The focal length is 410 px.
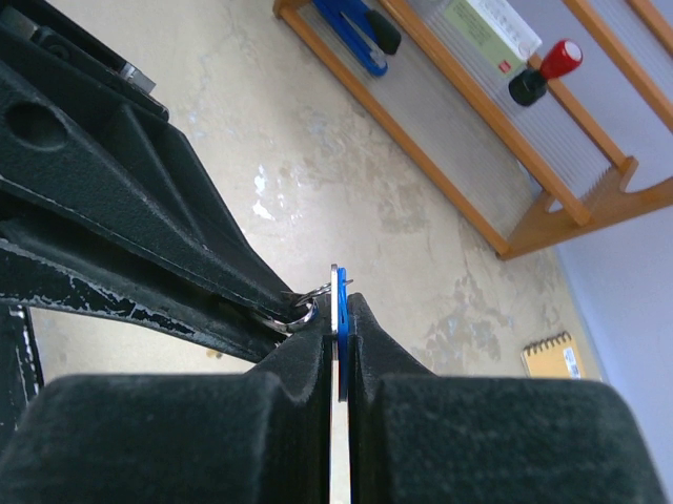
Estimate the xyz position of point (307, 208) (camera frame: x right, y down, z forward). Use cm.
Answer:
(-4.6, -6.2, 52.7)

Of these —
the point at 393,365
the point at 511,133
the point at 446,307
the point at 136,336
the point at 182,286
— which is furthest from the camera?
the point at 446,307

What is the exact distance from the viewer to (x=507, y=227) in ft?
2.110

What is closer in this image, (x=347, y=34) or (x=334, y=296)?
(x=334, y=296)

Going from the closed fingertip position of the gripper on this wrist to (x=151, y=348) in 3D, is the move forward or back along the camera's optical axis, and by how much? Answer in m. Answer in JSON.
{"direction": "forward", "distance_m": 0.276}

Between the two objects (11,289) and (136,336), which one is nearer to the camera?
(11,289)

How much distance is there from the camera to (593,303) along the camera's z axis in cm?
67.0

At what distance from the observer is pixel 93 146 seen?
84mm

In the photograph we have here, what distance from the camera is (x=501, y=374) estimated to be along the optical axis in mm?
576

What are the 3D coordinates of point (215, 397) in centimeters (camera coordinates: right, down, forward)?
(-1.0, 1.1, 3.3)

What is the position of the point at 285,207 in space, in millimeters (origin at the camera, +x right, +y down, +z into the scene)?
(-73, -62, 516)

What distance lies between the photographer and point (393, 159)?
59.5 centimetres

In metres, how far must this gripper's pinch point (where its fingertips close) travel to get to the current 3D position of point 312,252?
0.368

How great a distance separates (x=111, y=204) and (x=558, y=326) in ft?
2.231

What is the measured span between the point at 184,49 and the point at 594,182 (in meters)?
0.551

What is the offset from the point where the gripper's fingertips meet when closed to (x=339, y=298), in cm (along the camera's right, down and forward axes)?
(0.0, -0.4, -2.7)

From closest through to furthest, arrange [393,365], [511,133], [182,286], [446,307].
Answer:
[393,365]
[182,286]
[511,133]
[446,307]

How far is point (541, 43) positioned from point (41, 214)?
54.8cm

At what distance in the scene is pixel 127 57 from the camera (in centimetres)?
48.5

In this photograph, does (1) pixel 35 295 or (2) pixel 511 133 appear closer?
(1) pixel 35 295

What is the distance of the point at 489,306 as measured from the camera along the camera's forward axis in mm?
596

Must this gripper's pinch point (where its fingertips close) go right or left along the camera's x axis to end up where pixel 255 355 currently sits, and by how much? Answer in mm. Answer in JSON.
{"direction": "left", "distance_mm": 24}

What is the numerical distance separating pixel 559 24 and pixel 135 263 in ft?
2.198

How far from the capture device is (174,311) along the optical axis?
0.338ft

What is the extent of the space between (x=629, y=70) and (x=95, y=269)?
430 mm

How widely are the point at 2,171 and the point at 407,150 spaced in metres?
0.550

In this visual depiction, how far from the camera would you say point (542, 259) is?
65.6 cm
